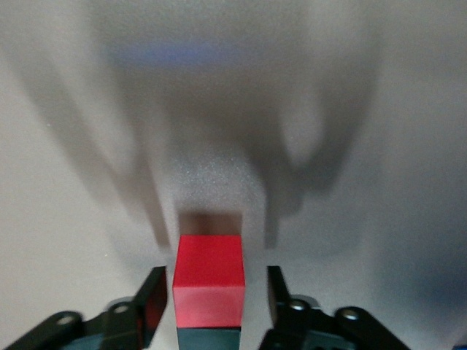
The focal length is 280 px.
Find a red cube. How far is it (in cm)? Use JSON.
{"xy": [208, 287], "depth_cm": 13.1}
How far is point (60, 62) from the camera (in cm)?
11.6
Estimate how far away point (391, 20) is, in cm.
11.2
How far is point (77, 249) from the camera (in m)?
0.173
